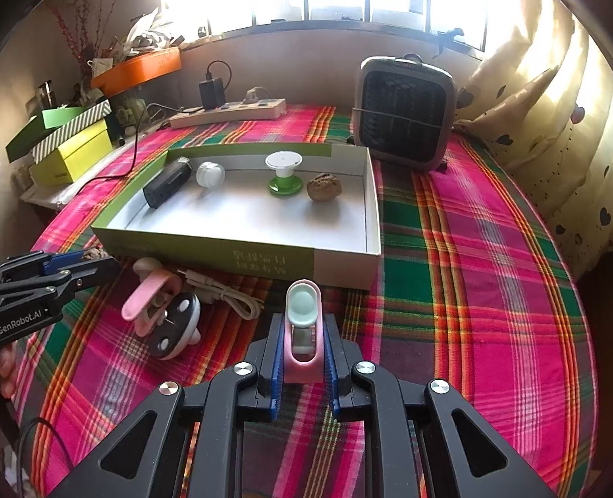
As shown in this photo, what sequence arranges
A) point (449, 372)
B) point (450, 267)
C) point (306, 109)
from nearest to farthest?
point (449, 372) < point (450, 267) < point (306, 109)

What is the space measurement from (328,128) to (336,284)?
31.2 cm

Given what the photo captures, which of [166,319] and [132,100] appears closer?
[166,319]

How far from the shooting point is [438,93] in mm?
190

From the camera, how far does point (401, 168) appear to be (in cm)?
27.1

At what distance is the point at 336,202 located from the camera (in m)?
0.22

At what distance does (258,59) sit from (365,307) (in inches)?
24.66

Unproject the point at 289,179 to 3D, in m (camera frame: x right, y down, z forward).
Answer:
(-0.016, -0.065, 0.223)

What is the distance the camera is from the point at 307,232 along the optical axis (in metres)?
0.19

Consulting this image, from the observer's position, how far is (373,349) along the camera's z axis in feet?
0.43

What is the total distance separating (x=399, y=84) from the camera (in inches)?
8.08

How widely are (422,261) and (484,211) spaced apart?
134mm

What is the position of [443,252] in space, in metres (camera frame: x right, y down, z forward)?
(0.113, 0.002, 0.180)

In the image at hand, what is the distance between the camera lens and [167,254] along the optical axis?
0.533 feet

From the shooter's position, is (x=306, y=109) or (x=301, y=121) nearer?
(x=301, y=121)

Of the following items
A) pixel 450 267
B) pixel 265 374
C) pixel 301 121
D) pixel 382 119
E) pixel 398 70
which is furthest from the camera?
pixel 301 121

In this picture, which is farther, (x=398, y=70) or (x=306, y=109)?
(x=306, y=109)

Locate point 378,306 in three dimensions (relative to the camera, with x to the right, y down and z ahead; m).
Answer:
(0.046, 0.037, 0.150)

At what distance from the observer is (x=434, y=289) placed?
157mm

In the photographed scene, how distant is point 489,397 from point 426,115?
263mm

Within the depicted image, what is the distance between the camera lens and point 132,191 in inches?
8.13

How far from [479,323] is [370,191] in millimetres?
135

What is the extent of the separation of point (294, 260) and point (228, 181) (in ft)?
0.52
